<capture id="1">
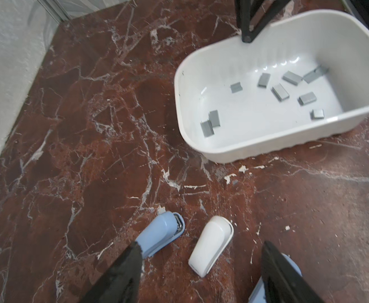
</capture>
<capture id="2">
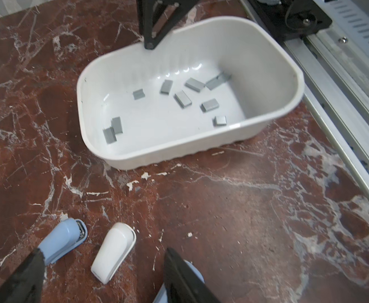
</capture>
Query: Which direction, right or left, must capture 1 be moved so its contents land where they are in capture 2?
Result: left
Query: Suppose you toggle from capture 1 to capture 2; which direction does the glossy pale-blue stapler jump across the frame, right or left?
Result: left
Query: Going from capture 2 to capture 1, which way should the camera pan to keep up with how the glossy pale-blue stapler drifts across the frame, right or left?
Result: right
